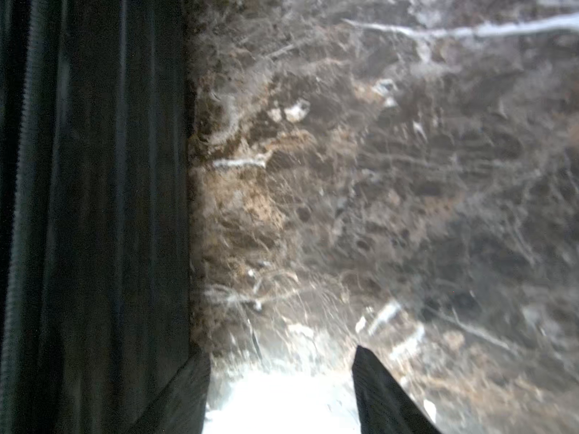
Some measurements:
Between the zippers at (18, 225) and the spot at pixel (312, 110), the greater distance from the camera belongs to the spot at pixel (312, 110).
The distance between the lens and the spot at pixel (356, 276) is 14.5 cm.
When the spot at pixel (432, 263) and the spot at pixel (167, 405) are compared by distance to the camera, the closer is the spot at pixel (167, 405).
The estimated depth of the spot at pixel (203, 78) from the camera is 19.2 cm.
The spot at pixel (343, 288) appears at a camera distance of 14.6 cm.
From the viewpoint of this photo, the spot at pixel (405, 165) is 14.4 cm away.
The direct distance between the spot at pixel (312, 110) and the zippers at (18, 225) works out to 15.3 cm.
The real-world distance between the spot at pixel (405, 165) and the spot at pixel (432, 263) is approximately 5.3 cm.
